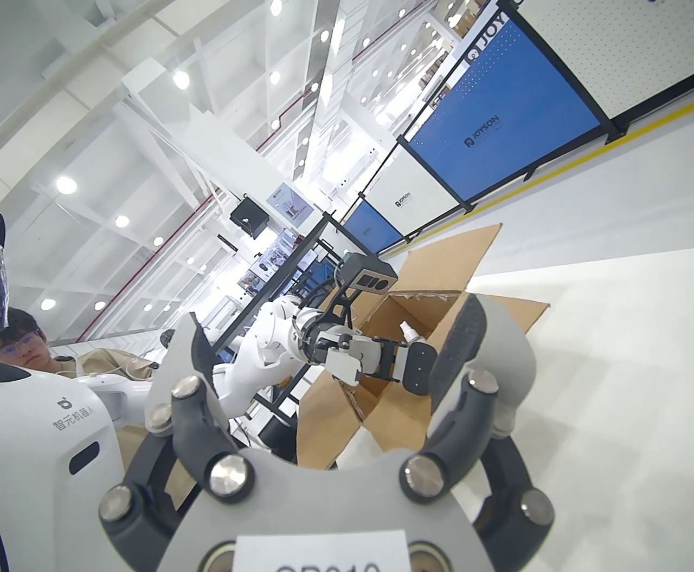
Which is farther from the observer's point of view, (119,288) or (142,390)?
(119,288)

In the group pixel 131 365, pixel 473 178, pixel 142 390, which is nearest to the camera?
pixel 142 390

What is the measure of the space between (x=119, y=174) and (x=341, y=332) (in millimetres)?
5561

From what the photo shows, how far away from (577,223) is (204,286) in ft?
19.91

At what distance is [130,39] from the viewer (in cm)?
316.5

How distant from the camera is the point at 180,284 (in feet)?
18.40

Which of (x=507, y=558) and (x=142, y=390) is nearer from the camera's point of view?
(x=507, y=558)

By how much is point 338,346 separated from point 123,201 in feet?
19.07

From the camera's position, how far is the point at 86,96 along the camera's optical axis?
317.4cm

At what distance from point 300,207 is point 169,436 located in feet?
15.27

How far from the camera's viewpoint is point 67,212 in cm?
364.0

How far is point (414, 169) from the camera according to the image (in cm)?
320.5

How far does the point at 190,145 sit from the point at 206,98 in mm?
883

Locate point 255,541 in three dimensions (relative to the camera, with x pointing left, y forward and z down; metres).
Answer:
(0.016, 0.047, 0.048)

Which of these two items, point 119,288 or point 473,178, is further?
point 119,288

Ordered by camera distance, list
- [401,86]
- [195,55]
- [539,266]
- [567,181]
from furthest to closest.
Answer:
[401,86] → [195,55] → [567,181] → [539,266]

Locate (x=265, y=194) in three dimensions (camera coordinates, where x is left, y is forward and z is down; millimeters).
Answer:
(1281, 4407, -1529)

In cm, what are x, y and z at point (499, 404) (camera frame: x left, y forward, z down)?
(-4.6, 7.4, 3.5)

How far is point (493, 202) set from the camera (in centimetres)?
272.6

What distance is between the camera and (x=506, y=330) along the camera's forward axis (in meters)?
0.08

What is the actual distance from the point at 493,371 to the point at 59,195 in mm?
5419

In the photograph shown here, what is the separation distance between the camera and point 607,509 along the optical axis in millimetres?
205

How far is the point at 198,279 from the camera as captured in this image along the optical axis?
565.5cm
